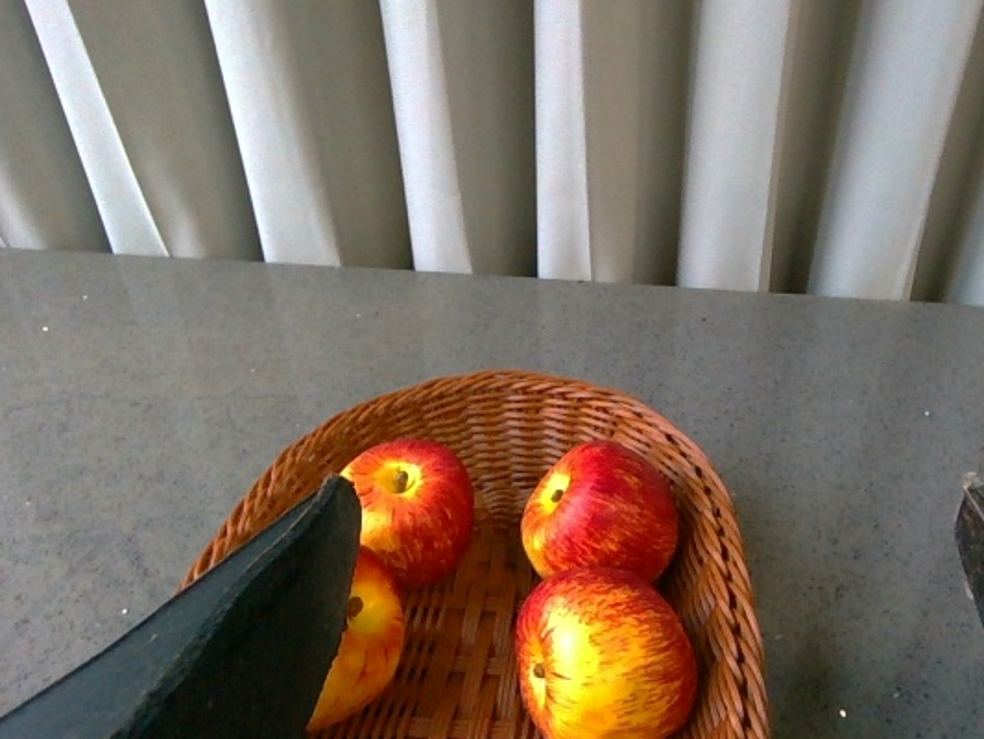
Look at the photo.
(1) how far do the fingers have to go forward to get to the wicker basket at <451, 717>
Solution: 11.5 centimetres
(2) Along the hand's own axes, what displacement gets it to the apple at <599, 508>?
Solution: Left 0.2 centimetres; down 15.6 centimetres; forward 16.9 centimetres
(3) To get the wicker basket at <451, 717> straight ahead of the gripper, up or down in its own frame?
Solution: Down
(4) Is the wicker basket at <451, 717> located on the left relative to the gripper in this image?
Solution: Yes
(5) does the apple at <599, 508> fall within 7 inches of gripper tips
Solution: No
